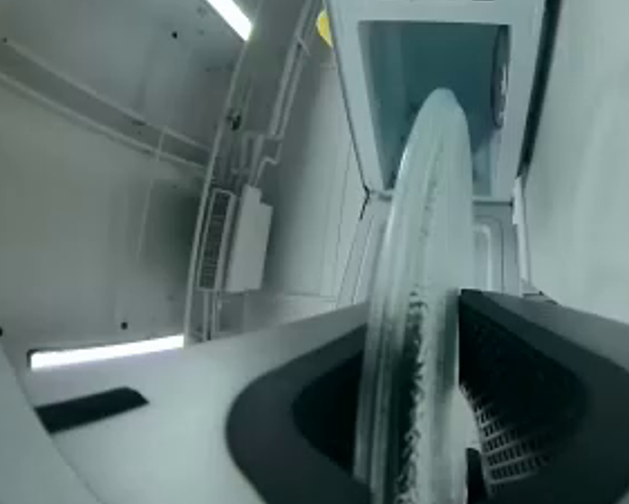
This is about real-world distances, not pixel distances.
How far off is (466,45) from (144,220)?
346.7cm

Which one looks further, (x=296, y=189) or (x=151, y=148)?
(x=296, y=189)

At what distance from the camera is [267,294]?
433.4 centimetres

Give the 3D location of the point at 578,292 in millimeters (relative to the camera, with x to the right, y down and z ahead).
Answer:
(211, 49, 233)

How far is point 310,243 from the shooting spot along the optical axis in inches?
161.48

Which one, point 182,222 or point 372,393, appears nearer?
point 372,393

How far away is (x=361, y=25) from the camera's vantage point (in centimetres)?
31.5

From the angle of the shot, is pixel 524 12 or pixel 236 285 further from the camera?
pixel 236 285

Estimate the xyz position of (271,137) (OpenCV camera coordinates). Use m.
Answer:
(-0.546, -1.293, 3.994)

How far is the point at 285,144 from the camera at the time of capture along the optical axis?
4244mm

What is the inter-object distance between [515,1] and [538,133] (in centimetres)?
18.2

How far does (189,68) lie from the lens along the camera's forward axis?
340.8cm

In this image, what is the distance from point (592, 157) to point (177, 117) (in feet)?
12.794

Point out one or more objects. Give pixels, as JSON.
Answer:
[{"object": "plate", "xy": [408, 399]}]

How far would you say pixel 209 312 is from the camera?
3.989 m

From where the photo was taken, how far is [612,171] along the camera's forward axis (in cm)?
16.2

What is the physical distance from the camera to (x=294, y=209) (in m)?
4.177

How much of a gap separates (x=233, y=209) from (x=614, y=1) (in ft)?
12.885
